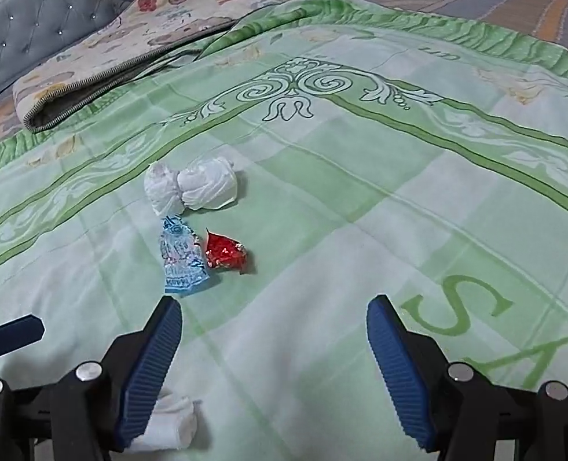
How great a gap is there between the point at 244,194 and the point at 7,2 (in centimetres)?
188.7

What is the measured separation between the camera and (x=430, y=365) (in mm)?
85

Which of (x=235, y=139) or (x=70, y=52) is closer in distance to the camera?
(x=235, y=139)

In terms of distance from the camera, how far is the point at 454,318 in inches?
7.27

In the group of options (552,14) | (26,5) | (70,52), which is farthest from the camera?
(26,5)

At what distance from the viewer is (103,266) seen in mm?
271

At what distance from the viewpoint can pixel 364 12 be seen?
0.668 m

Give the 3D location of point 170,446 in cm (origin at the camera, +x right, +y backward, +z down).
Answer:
(-5.6, -14.9, 11.0)

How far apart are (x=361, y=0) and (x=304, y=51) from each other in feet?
1.152

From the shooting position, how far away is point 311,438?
15.6 centimetres

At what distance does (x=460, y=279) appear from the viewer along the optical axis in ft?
0.659

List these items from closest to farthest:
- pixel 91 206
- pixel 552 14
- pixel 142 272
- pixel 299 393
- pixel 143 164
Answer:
pixel 299 393 < pixel 142 272 < pixel 91 206 < pixel 143 164 < pixel 552 14

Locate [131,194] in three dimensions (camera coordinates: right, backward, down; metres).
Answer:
(-0.156, -0.338, -0.036)

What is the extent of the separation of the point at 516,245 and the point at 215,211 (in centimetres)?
23.4

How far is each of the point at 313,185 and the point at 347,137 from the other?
7.7 centimetres

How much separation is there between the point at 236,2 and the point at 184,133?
661mm

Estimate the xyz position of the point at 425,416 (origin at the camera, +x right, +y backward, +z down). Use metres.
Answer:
(0.034, -0.071, 0.044)

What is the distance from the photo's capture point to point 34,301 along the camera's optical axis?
25.4 cm

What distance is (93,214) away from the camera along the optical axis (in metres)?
0.328

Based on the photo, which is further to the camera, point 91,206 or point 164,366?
point 91,206

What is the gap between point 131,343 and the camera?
9.4 centimetres

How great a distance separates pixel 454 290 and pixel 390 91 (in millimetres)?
279

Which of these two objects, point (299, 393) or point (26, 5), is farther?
point (26, 5)
